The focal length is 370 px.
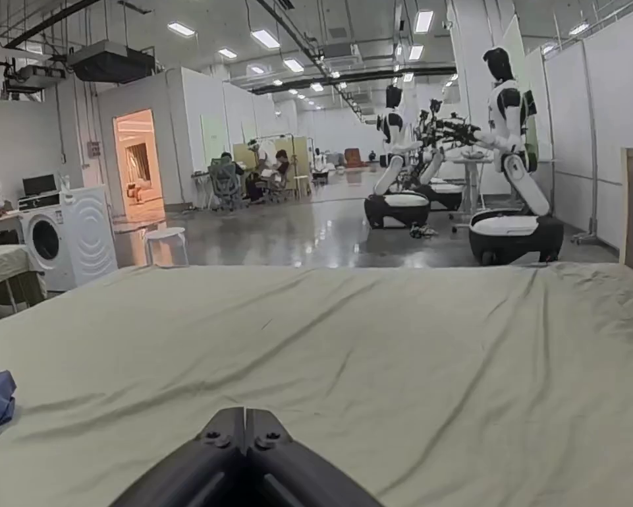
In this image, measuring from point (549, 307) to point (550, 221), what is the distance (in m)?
2.012

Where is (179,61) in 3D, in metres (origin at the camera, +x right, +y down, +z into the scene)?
(-3.205, -4.804, 8.069)

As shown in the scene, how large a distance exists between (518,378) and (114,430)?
0.649m

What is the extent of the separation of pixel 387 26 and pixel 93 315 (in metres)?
9.736

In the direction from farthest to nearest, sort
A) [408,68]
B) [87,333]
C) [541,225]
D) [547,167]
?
1. [408,68]
2. [547,167]
3. [541,225]
4. [87,333]

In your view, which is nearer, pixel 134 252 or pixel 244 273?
pixel 244 273

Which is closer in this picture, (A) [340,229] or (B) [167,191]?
(A) [340,229]

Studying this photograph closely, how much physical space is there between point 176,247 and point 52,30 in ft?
23.620

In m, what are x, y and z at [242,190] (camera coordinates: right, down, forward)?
(-1.521, -1.332, 7.670)

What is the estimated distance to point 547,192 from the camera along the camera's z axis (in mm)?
4108

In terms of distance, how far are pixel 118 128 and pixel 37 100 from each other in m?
2.117

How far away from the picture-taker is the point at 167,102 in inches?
284.31

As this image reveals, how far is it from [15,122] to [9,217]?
5421 mm

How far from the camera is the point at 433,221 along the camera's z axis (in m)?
4.567

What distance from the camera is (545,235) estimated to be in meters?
2.395

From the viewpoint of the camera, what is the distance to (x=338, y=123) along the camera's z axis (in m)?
8.416

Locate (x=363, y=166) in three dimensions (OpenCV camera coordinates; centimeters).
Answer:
(110.9, -197.5, 848.5)

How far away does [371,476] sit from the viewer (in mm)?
398

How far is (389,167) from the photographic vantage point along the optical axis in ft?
13.536

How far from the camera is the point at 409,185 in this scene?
5.028 m

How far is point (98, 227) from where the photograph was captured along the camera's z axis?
2870 millimetres

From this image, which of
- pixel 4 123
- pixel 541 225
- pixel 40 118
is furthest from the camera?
pixel 40 118

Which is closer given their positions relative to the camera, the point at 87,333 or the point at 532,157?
the point at 87,333
